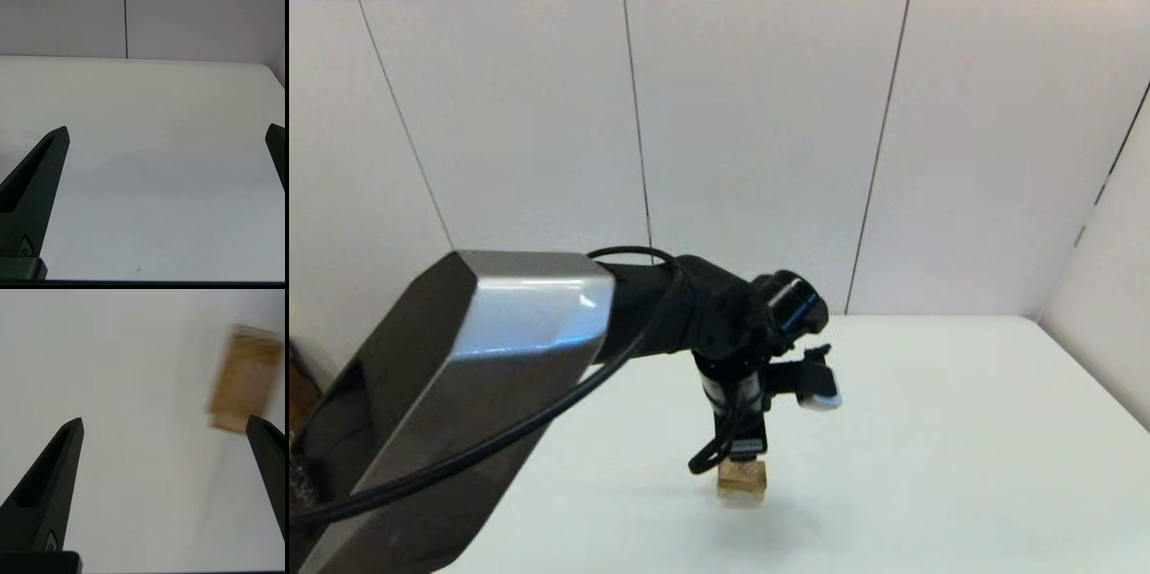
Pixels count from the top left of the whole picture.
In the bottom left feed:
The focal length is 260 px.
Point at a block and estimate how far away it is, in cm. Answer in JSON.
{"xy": [246, 377], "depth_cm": 15.6}
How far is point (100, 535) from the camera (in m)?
0.396
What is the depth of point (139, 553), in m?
0.380
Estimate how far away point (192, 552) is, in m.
0.328
